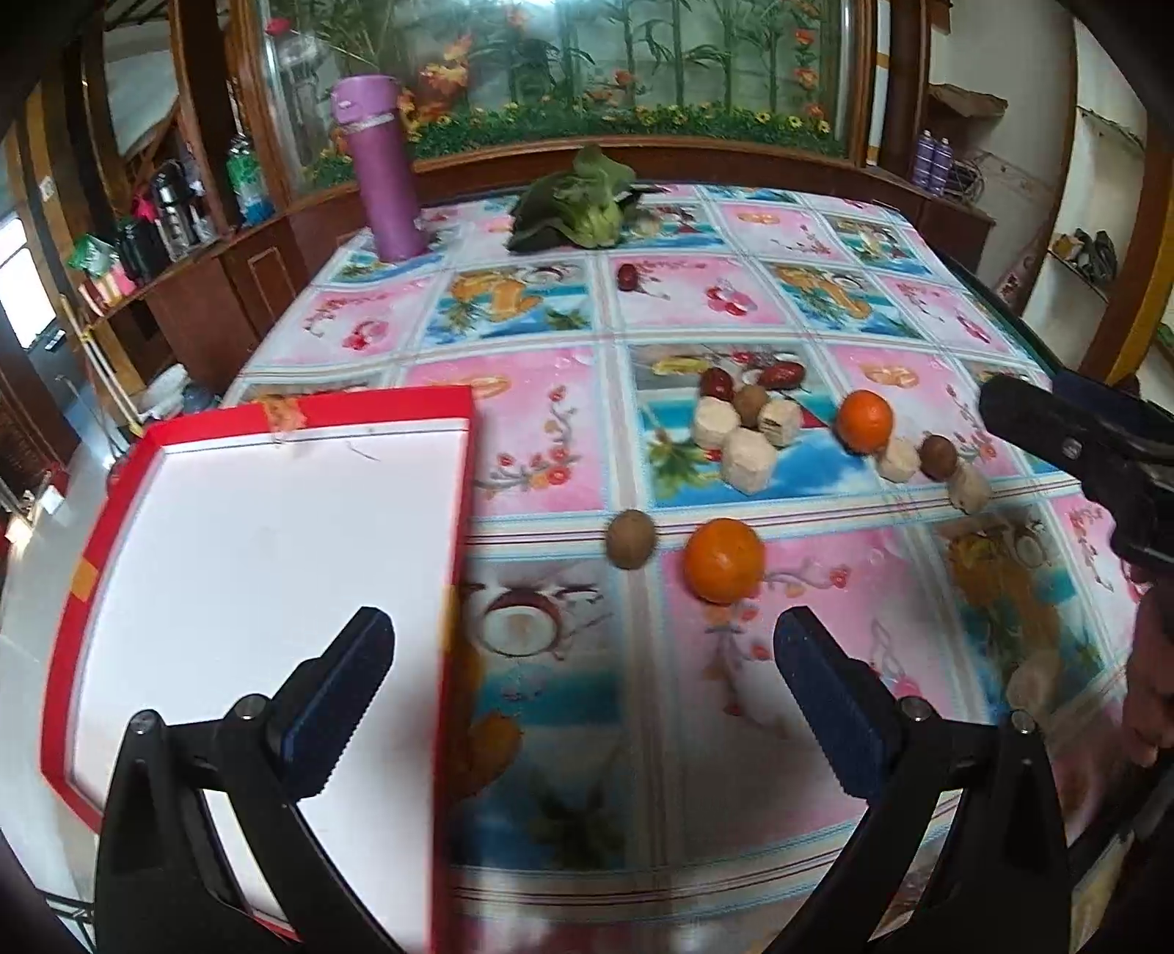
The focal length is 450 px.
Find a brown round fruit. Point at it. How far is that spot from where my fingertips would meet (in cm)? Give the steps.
Where the fingertips would meet: pixel (581, 601), depth ≈ 13.1 cm
Brown round fruit: pixel (632, 538), depth ≈ 17.4 cm
Forward = object depth - fingertip depth = 17.4 - 13.1 = 4.3 cm
Right of the fingertips ≈ 2.0 cm
Down from the fingertips ≈ -1.4 cm
Straight-line distance = √(forward² + right² + down²) = √(4.3² + 2.0² + (-1.4)²) = 4.9 cm
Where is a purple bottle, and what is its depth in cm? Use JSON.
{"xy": [382, 169], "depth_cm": 34.0}
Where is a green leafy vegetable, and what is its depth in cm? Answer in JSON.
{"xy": [580, 202], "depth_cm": 34.5}
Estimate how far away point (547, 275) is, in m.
0.356
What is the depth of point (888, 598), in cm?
16.2
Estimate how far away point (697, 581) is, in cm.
16.2
